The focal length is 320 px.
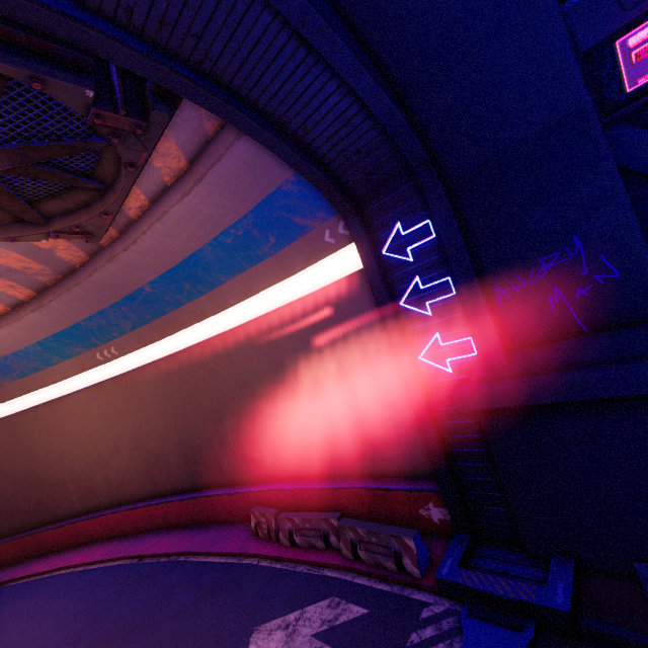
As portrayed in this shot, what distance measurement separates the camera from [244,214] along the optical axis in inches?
377

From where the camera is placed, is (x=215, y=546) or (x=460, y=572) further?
(x=215, y=546)

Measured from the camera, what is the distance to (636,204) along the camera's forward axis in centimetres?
708

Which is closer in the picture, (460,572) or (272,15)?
(272,15)

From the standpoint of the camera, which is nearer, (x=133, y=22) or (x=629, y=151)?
(x=133, y=22)

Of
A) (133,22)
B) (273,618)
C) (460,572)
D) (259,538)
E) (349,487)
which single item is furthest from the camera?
(259,538)

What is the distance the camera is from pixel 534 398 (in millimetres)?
6184

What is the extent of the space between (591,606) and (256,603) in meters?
7.64

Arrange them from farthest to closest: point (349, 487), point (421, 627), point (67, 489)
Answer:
point (67, 489), point (349, 487), point (421, 627)

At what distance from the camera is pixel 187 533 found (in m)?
14.0

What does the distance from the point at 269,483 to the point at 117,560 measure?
7761 mm

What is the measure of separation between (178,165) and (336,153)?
4.18 metres

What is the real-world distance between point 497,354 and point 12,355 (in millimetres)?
21130

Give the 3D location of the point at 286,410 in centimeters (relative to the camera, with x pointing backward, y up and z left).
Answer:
(-1218, -325, 143)

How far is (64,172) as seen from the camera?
695cm

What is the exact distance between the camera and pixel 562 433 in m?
6.23

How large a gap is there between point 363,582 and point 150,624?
21.2ft

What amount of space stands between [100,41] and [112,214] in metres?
4.37

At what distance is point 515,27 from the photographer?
5.30 metres

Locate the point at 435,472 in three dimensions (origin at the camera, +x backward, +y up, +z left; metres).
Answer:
(-8.30, -3.80, -2.87)

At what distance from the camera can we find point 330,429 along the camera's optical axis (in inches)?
441

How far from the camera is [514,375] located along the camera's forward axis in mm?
6602

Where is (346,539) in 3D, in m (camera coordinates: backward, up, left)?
(-9.09, -6.03, -0.64)
